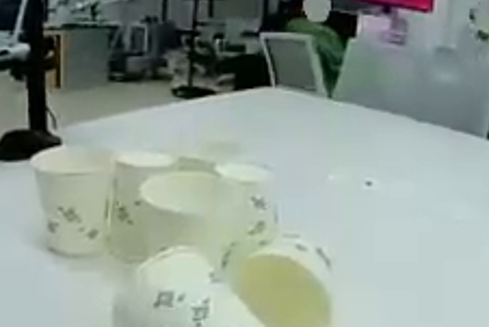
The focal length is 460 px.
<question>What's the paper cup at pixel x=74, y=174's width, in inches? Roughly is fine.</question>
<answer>around 2 in</answer>
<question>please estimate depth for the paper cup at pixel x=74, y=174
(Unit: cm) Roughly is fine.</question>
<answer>around 35 cm</answer>
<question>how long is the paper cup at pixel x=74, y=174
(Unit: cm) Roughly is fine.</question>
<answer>around 9 cm</answer>
